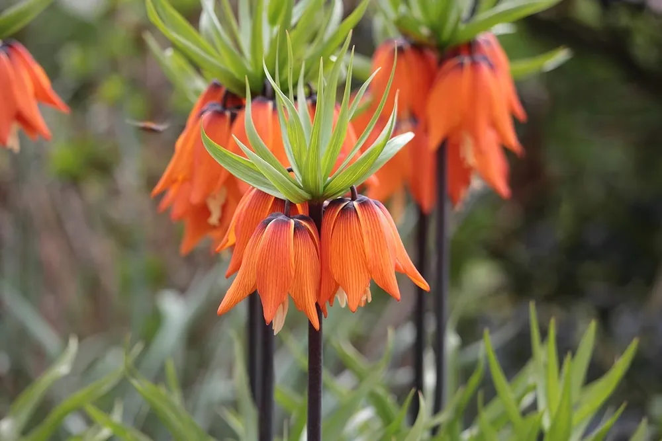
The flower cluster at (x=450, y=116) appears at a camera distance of sixty-five centimetres.
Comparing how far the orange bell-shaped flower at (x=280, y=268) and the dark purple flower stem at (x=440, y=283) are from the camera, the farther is the dark purple flower stem.
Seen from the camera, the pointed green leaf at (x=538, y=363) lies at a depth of sixty-nine centimetres.
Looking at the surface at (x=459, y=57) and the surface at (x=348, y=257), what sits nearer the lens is the surface at (x=348, y=257).
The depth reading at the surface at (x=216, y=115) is fifty-eight centimetres.
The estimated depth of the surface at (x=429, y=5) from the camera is sixty-five centimetres.
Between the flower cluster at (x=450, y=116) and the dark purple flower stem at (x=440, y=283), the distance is twelve centimetres.
